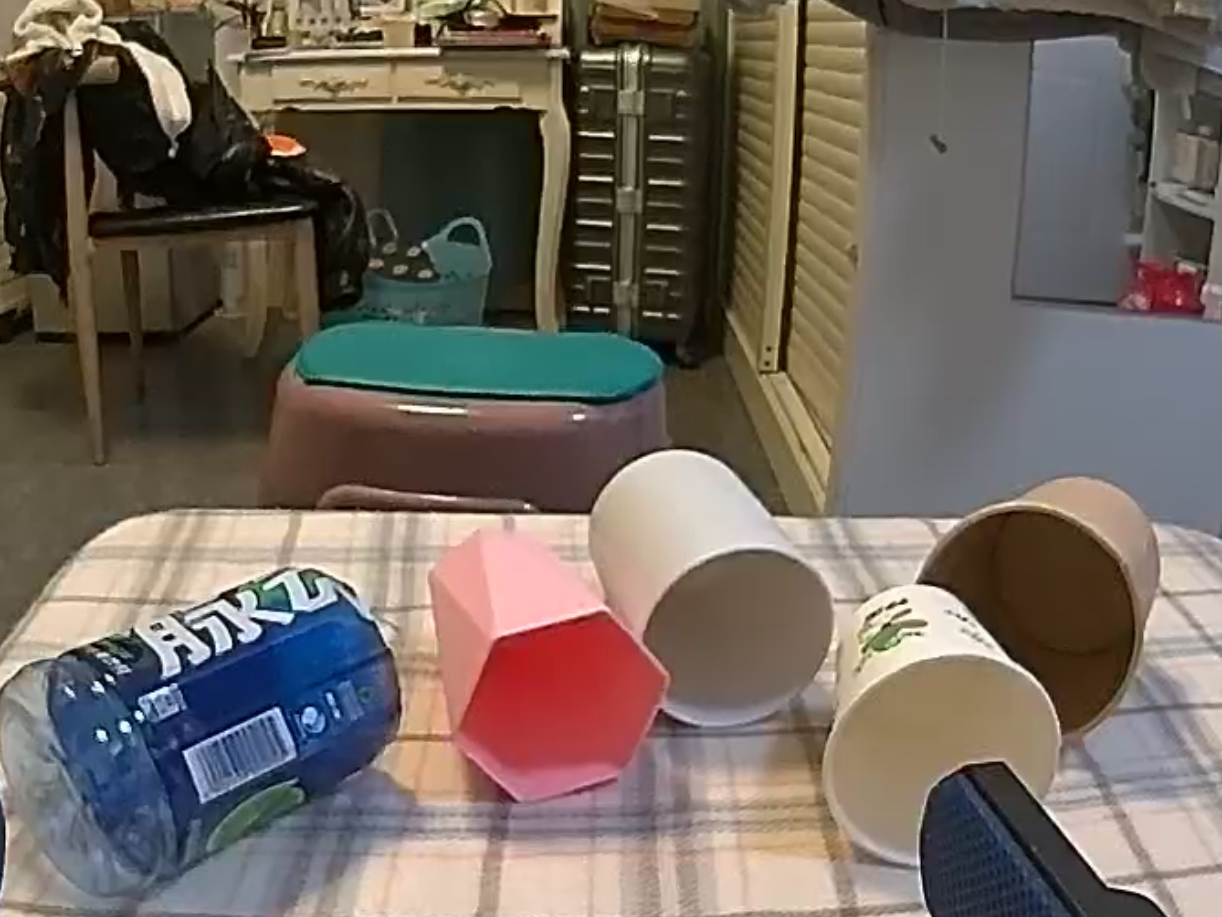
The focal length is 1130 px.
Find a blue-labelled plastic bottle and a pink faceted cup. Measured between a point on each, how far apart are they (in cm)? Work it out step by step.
Blue-labelled plastic bottle: at (198, 733), depth ≈ 29.6 cm
Pink faceted cup: at (539, 684), depth ≈ 33.8 cm
Difference in the image plane ≈ 9.6 cm
Depth difference = 33.8 - 29.6 = 4.2 cm
Straight-line distance = √(difference in the image plane² + depth difference²) = √(9.6² + 4.2²) = 10.5 cm
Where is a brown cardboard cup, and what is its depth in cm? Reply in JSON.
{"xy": [1043, 590], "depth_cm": 36.6}
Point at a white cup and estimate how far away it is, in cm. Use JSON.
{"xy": [713, 585], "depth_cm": 36.6}
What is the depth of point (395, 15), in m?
2.511
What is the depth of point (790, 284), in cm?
207.2
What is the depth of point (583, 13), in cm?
255.9
